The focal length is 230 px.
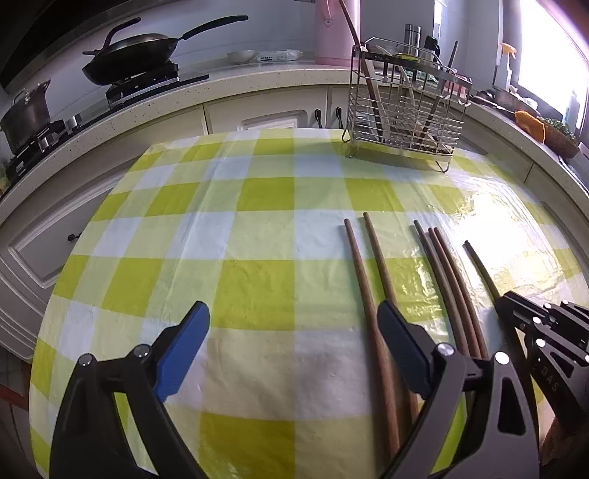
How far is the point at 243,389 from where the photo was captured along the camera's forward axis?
0.368 ft

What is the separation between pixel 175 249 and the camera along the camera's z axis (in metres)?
0.183

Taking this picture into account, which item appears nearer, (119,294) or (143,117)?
(119,294)

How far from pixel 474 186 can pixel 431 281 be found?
22.5cm

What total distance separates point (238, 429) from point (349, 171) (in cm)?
27.4

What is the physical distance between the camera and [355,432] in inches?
3.63

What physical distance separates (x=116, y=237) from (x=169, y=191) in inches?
3.42

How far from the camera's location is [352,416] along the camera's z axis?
0.325 ft

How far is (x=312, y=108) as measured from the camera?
48.3cm

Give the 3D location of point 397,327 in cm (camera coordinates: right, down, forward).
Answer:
(4.7, 3.8, 9.0)

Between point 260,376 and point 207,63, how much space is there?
105.4 centimetres

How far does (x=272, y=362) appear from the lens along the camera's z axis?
12.4cm

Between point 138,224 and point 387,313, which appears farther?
point 138,224

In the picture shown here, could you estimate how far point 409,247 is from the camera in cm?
18.2

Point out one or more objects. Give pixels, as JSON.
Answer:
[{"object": "pink flask", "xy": [337, 32]}, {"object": "wok", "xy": [140, 59]}, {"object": "pot", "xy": [25, 114]}, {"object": "wire utensil rack", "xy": [405, 109]}]

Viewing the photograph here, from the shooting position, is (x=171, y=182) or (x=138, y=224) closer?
(x=138, y=224)

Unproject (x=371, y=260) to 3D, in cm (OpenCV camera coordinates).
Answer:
(6.2, 1.4, 17.4)

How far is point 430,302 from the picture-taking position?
0.478 feet
